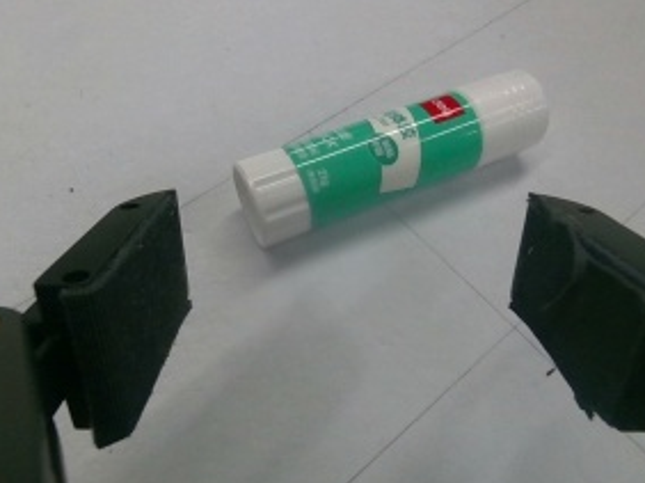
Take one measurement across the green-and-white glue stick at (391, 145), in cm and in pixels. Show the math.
Real size ≈ 2.3 cm
Edges: (381, 114), (406, 188)
Size in pixels = √((406 - 381)² + (188 - 114)²) = 78 px
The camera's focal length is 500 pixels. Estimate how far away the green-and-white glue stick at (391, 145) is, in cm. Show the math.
Distance = focal length × real size / size in pixels = 500 × 2.3 / 78 = 14.7 cm
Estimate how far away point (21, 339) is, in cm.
7.0
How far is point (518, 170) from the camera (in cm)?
16.7
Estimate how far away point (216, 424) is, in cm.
12.7
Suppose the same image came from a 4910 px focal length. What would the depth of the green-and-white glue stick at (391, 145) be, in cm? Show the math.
Distance = focal length × real size / size in pixels = 4910 × 2.3 / 78 = 144.8 cm
